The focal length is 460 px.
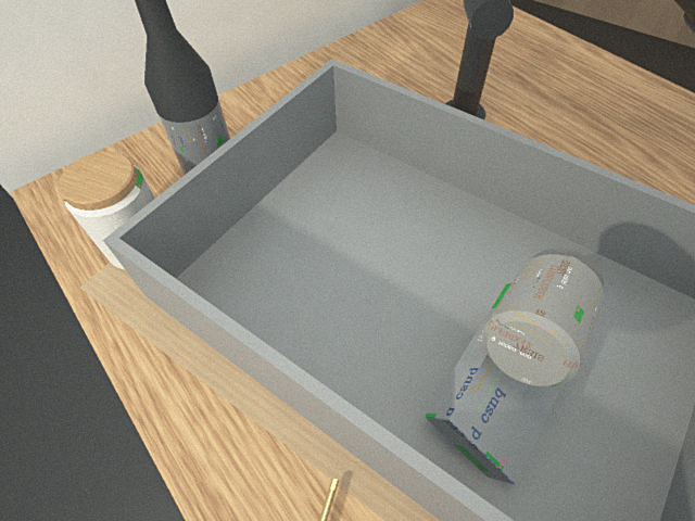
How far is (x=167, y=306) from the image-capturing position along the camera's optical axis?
0.53m

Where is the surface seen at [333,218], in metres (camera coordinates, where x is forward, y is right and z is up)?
(0.641, -0.019, 0.059)

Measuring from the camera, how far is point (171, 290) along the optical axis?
1.453 ft

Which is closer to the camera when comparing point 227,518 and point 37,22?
point 227,518

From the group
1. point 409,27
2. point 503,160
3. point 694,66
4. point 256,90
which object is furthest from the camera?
point 694,66

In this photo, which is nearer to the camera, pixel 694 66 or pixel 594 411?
pixel 594 411

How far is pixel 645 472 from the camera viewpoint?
450 millimetres

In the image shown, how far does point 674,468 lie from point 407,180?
1.511 feet

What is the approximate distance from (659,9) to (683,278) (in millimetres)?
2130

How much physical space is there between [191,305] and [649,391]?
490 mm

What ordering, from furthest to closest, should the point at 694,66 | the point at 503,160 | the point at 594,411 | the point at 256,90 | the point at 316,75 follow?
1. the point at 694,66
2. the point at 256,90
3. the point at 316,75
4. the point at 503,160
5. the point at 594,411

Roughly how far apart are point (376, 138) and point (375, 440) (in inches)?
18.66

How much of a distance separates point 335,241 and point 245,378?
0.21m

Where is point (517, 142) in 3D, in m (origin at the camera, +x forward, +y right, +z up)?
(0.556, 0.207, 0.143)

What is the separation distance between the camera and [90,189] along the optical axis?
503 millimetres

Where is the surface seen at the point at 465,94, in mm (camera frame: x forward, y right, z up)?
(678, 175, 246)

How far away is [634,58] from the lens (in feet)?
6.66

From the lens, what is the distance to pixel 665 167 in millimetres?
690

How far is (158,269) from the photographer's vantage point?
0.46 metres

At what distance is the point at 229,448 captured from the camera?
47.4 centimetres

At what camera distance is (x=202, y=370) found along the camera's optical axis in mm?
522

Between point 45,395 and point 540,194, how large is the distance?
130.1cm
